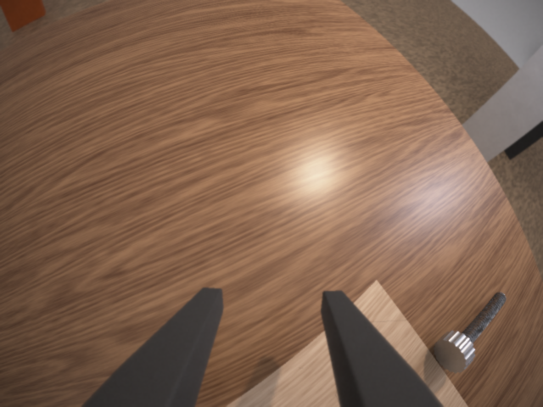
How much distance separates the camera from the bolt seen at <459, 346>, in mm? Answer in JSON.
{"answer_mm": 116}
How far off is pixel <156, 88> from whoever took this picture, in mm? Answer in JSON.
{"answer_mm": 178}
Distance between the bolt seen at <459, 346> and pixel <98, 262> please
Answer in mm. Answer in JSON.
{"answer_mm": 215}
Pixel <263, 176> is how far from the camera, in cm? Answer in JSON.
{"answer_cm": 16.5}
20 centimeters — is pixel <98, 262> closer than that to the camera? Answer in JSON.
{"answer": true}
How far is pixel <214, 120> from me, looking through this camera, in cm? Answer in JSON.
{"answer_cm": 17.5}
